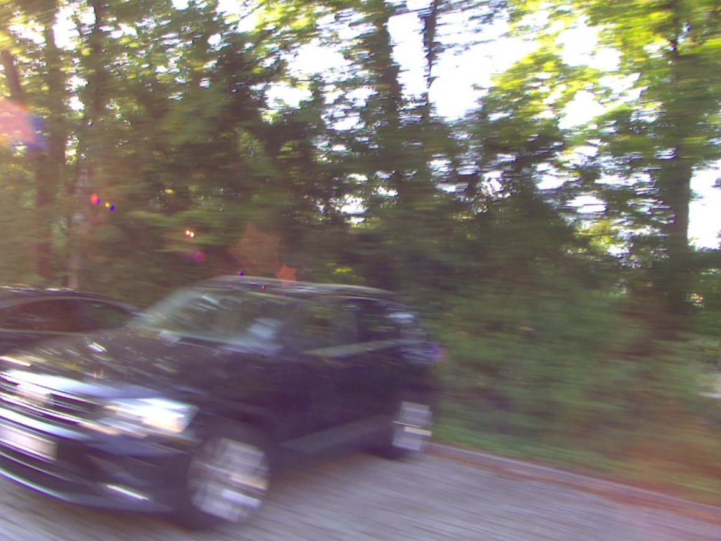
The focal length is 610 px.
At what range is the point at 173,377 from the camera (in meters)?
3.49

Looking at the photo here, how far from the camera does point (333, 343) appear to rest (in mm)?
5040

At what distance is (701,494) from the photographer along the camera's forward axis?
5.47 meters

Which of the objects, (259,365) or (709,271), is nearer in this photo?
(259,365)

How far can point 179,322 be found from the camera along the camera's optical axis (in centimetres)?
469

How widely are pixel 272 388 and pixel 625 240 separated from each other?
6.20 metres

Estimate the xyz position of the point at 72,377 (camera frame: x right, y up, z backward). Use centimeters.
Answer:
(-174, -62, -359)

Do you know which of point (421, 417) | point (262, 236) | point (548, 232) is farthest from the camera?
point (262, 236)

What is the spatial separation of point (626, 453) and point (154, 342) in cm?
484

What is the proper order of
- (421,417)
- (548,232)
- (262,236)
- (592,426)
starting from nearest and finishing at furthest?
(421,417), (592,426), (548,232), (262,236)

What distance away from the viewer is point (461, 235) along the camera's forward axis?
9154 mm

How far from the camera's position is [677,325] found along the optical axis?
27.2 ft

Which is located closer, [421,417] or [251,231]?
[421,417]

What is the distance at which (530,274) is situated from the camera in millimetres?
8677

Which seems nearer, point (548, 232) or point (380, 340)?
point (380, 340)

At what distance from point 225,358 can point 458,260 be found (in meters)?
5.31

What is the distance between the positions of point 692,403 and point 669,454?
33.0 inches

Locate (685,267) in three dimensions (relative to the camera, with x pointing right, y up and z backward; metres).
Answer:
(4.41, 0.02, -8.60)

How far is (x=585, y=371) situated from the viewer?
7.38m

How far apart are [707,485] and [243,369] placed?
446 cm

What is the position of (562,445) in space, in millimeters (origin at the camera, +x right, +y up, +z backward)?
(2152, -1793, -6506)

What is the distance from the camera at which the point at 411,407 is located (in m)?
6.00

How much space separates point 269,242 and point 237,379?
5646 millimetres
